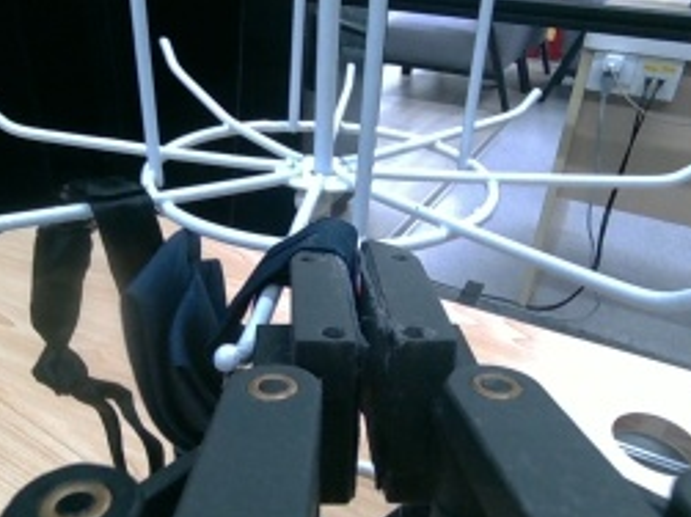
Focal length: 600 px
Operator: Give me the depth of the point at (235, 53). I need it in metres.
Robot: 1.26 metres.
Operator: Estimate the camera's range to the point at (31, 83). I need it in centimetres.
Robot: 125 centimetres.
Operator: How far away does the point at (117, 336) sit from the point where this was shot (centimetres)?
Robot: 42 centimetres.
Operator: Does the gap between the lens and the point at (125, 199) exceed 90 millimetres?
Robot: Yes.
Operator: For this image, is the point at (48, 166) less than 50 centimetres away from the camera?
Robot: No.
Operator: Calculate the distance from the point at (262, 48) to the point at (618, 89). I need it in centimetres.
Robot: 75 centimetres.
